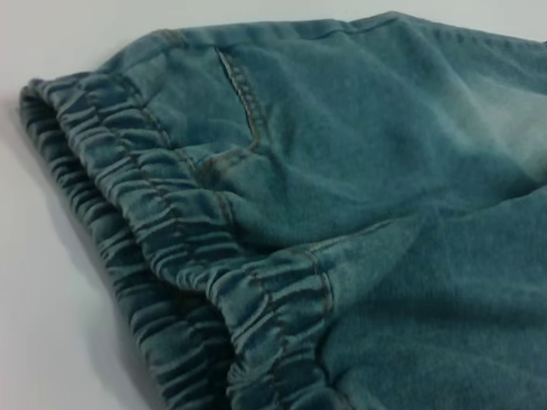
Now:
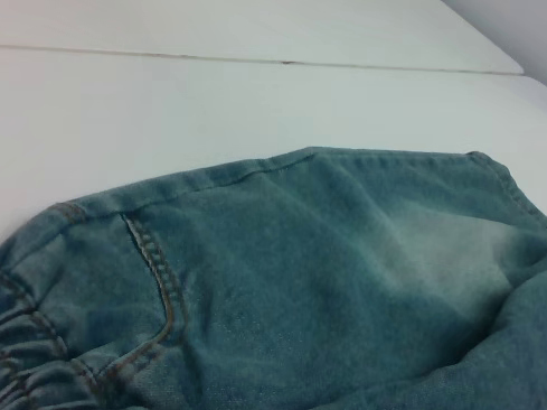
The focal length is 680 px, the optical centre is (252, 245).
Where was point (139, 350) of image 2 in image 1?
[231, 152]
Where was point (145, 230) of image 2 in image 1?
[236, 64]
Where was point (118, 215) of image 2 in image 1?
[211, 48]
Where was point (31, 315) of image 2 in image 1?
[141, 110]
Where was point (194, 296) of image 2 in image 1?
[277, 125]
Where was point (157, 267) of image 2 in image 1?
[245, 96]
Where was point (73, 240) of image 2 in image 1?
[173, 60]
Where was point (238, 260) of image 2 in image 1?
[318, 100]
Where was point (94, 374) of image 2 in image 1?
[194, 162]
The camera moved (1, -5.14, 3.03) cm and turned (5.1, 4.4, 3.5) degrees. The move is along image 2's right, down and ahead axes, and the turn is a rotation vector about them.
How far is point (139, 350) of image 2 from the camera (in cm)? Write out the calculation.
Match in image 1: (231, 152)
Lens distortion: small
With the camera's turn undone = (231, 152) rotated by (-5.1, -4.4, -3.5) degrees = (175, 216)
Disparity in y = 216 - 350 = -134 px
Pixels from centre = 216 - 245 = -29 px
Depth = (focal length * move down - pixels from centre * move ahead) / disparity = (680 * (-5.14) - (-29) * 3.03) / (-134) = (-3495.2 - (-87.87)) / (-134) = -3407.33 / (-134) = 25.4 cm
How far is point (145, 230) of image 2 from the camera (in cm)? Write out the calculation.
Match in image 1: (236, 64)
Lens distortion: small
With the camera's turn undone = (236, 64) rotated by (-5.1, -4.4, -3.5) degrees = (175, 130)
Disparity in y = 130 - 230 = -100 px
Pixels from centre = 130 - 245 = -115 px
Depth = (focal length * move down - pixels from centre * move ahead) / disparity = (680 * (-5.14) - (-115) * 3.03) / (-100) = (-3495.2 - (-348.45)) / (-100) = -3146.75 / (-100) = 31.5 cm
